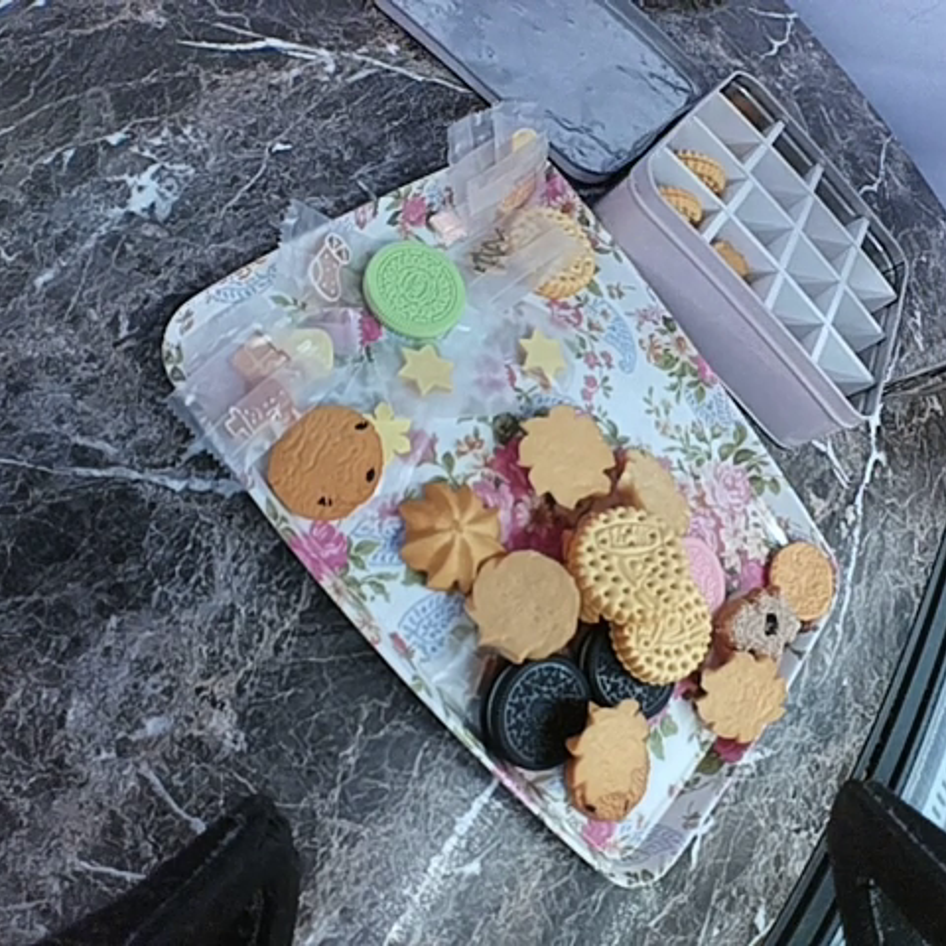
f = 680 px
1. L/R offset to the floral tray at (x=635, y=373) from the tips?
right by 37 millimetres
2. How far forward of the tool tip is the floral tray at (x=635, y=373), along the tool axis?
255 millimetres
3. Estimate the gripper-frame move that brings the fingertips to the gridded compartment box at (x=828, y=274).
right by 153 millimetres, then up by 49 millimetres, then forward by 304 millimetres
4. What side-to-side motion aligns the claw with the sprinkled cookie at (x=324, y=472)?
left by 83 millimetres
